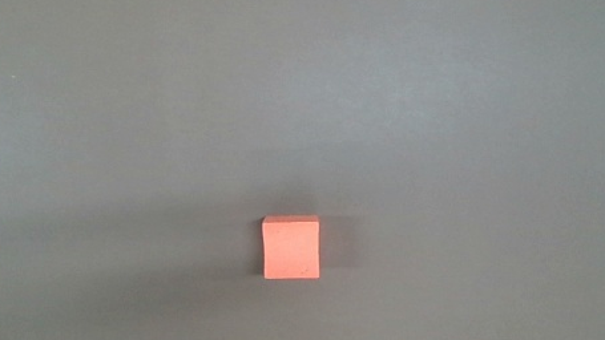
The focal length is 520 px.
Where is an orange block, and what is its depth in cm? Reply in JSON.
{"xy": [291, 235], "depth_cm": 55.4}
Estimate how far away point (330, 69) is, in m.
0.599
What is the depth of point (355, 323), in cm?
62.7
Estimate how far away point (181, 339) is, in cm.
63.1
